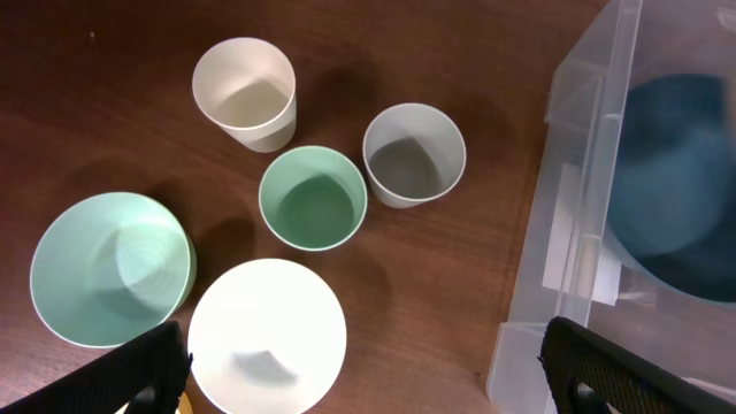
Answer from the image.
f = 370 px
**Question:** Along the gripper frame's vertical axis, how far is the cup at (244,81) from where the gripper points?
**Answer:** up: 1.1 in

**Question:** How far ahead along the tool axis is the cup at (244,81) from the TCP?
**Answer:** 10.8 in

**Question:** Could you work out how far sideways the hand needs to shift to line up with the cup at (244,81)?
**Answer:** left: 4.3 in

**Question:** how far is the green bowl at (113,268) off the gripper centerline, left or right?
**Answer:** left: 9.0 in

